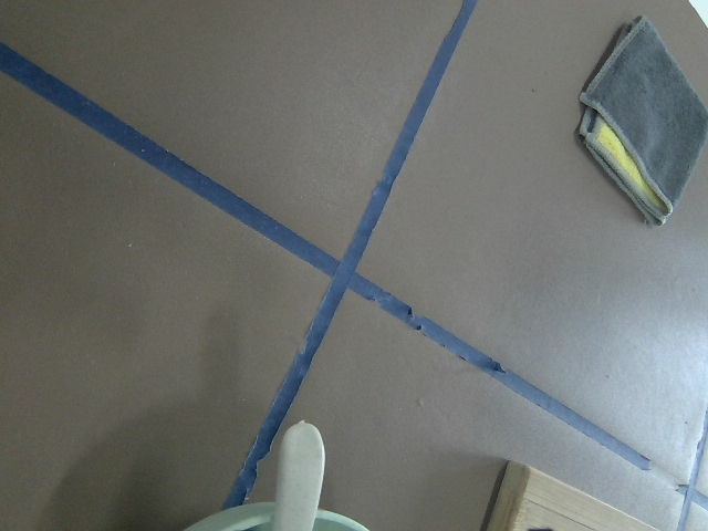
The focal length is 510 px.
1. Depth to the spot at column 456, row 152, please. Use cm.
around 32.0 centimetres
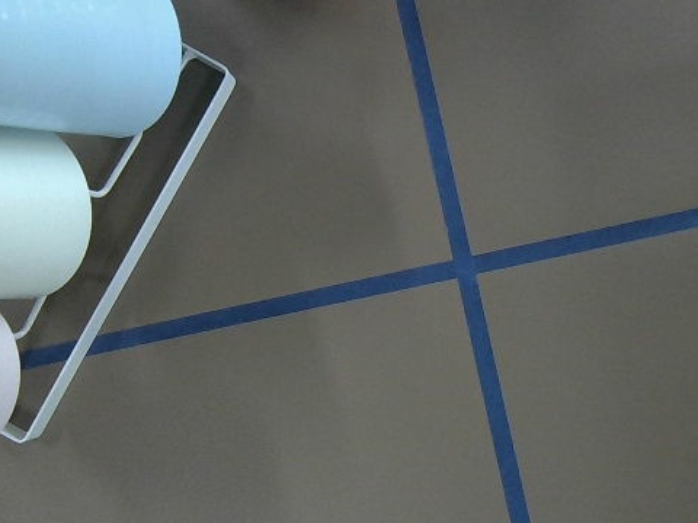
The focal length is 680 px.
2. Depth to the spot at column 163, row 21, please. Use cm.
around 27.1 centimetres
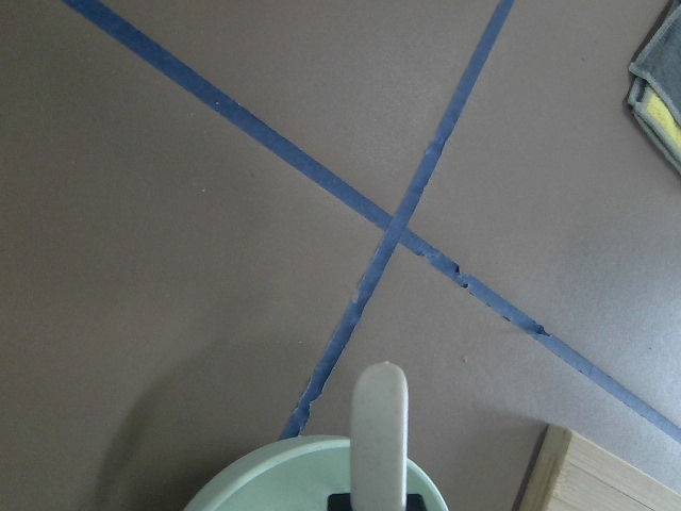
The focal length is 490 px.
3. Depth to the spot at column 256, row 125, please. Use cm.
around 24.2 centimetres
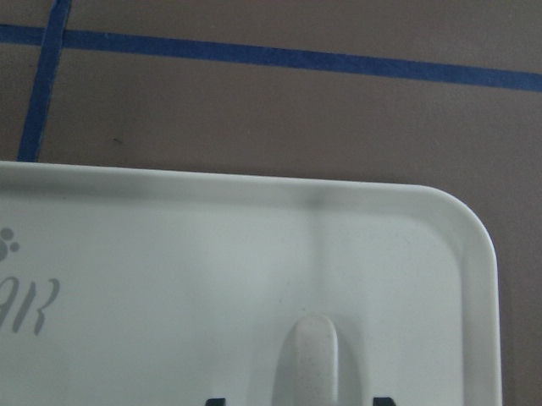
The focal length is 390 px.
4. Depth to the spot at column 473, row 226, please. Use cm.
around 17.0 centimetres
